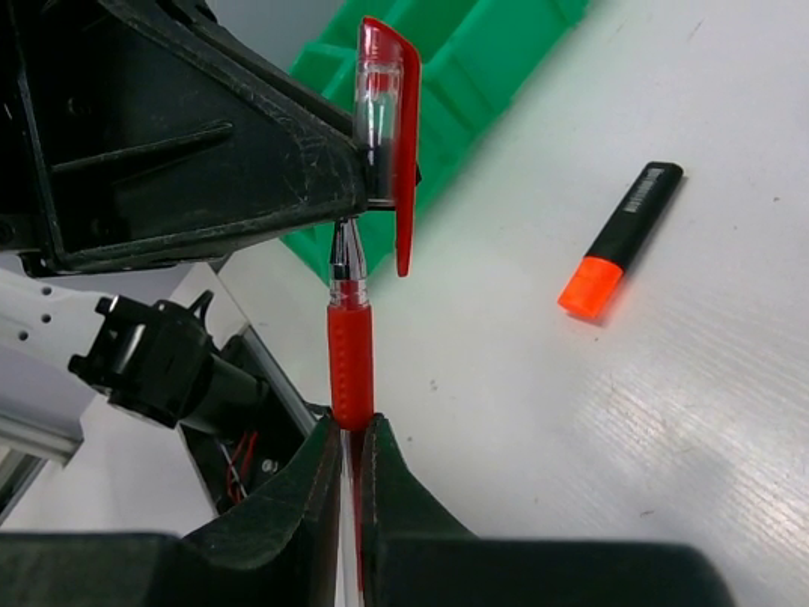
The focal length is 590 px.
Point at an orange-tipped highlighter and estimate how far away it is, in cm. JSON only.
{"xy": [624, 234], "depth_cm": 34.2}
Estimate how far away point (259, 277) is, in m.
0.635
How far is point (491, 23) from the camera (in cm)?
44.0
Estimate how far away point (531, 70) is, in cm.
48.2
